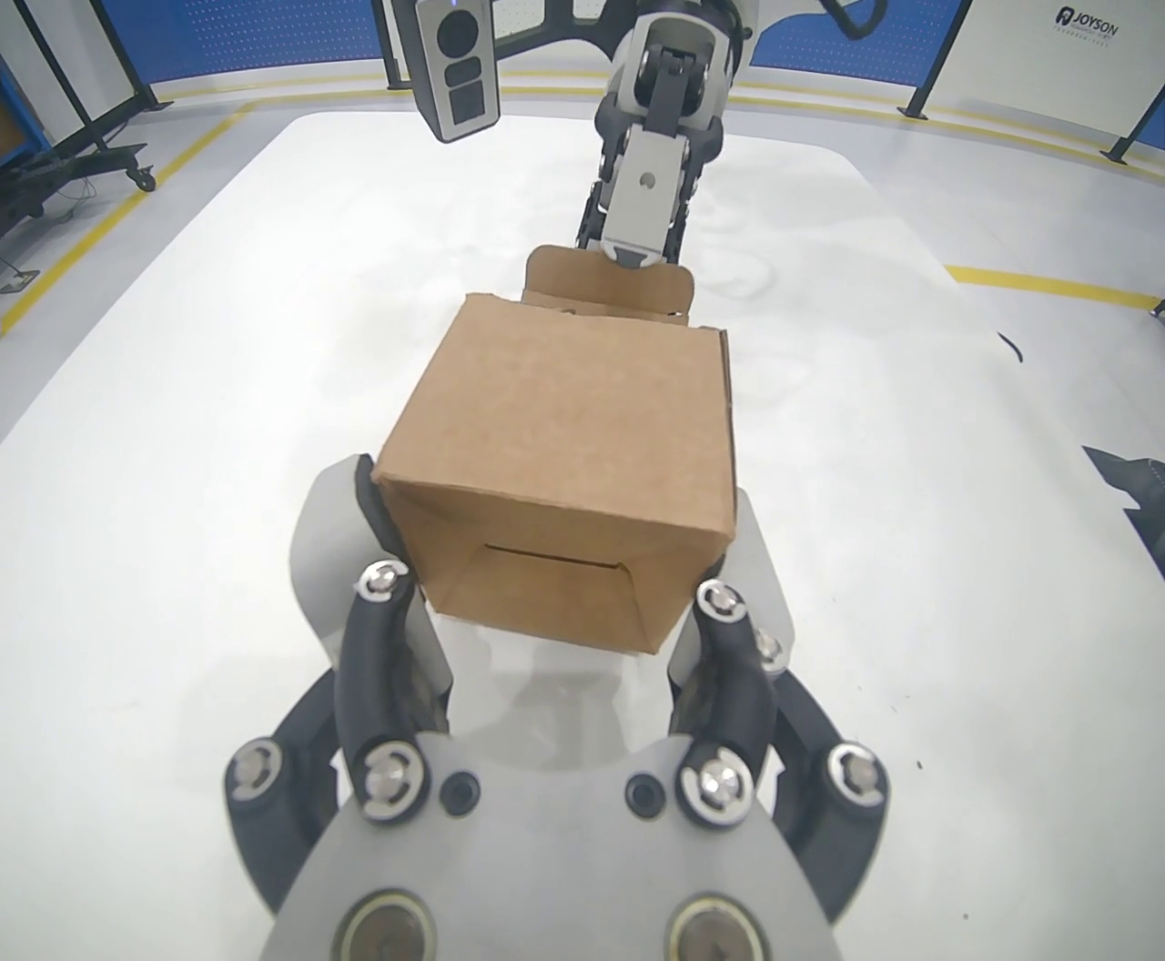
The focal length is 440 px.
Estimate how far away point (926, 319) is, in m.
0.285
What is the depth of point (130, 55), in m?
2.094
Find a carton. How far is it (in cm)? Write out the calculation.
Location: (563, 429)
Edge pixels: (401, 414), (735, 476)
Span in pixels = sqrt((735 - 401)^2 + (476 - 414)^2) = 340 px
True span: about 7.9 cm
Depth = focal length * true span / span in pixels = 440 * 7.9 / 340 = 10.2 cm
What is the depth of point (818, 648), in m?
0.161
